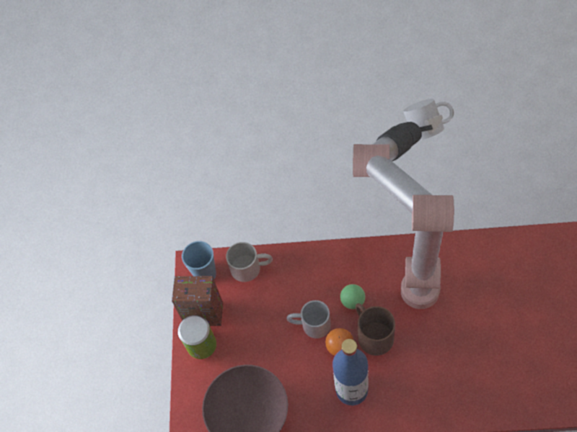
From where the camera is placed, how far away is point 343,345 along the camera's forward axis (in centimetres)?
164.6

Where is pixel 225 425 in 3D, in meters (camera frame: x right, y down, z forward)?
(-0.147, 0.487, 1.882)

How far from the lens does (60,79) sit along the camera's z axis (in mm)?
3508

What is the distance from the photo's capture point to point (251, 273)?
2.036 metres

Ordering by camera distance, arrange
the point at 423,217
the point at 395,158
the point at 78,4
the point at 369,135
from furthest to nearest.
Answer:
the point at 78,4 > the point at 369,135 > the point at 395,158 > the point at 423,217

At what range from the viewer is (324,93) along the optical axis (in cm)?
334.8

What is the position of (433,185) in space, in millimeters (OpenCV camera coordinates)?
(552, -117, 3090)

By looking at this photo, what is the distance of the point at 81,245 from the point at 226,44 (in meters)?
1.094

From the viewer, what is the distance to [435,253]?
68.43 inches

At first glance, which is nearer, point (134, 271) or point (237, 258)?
point (237, 258)

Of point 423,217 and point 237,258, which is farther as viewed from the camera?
point 237,258

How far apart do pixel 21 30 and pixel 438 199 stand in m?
2.696

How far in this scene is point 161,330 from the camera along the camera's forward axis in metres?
2.898

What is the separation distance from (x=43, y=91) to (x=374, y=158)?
2183mm

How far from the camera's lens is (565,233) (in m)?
2.054

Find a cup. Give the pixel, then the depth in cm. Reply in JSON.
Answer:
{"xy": [199, 258], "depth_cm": 206.7}

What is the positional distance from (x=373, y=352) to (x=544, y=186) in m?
1.424

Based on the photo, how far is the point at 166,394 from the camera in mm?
2783
